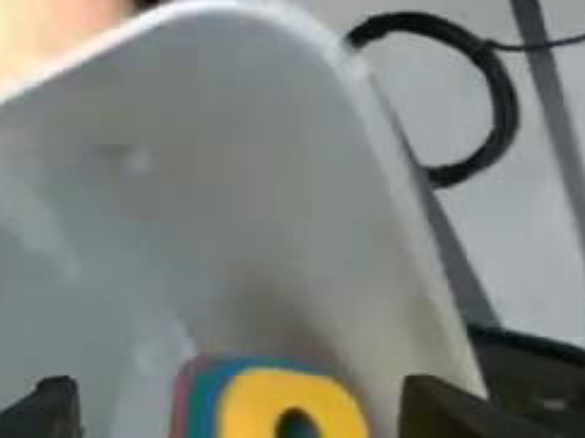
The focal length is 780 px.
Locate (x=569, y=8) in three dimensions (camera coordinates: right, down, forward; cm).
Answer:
(48.6, -37.6, 153.2)

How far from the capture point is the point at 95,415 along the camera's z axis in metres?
0.159

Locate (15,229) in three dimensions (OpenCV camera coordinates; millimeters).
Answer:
(-55, 2, 148)

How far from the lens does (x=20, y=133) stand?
14.6 centimetres

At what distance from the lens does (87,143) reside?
0.501 ft

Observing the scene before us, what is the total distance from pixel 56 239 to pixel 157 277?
0.024 meters

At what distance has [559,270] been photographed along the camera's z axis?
63.14 inches

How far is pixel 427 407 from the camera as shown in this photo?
99 millimetres

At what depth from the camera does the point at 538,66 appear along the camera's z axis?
152.9 centimetres

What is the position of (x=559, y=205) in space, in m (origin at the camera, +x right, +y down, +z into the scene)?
(0.497, -0.021, 1.592)

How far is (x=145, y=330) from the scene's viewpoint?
0.542 ft

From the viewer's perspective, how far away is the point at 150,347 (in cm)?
16.6

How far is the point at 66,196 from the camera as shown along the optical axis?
153 mm
